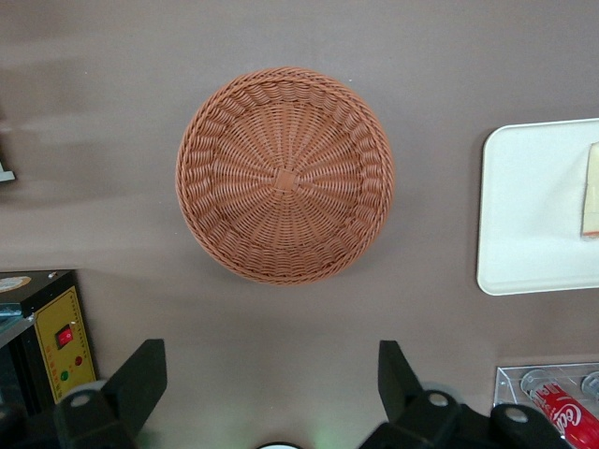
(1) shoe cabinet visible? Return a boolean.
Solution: false
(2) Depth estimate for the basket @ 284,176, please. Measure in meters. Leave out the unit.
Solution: 0.527
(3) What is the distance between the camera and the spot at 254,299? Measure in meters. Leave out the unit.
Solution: 0.590
